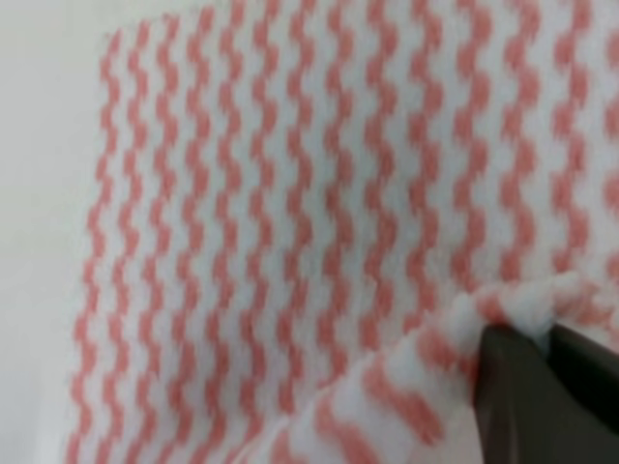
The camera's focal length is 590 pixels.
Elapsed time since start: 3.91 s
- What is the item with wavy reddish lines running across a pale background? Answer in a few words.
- A piece of cloth
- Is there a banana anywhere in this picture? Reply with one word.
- No
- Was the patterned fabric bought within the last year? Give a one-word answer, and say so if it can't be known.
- Unknown
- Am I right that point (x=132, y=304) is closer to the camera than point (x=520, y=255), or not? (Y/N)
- N
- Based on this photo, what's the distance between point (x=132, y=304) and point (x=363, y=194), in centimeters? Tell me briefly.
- 9.0 centimeters or so.
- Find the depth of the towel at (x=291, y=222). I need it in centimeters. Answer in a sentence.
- Its depth is about 19.1 centimeters.
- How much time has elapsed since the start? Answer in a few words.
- 3.91 seconds
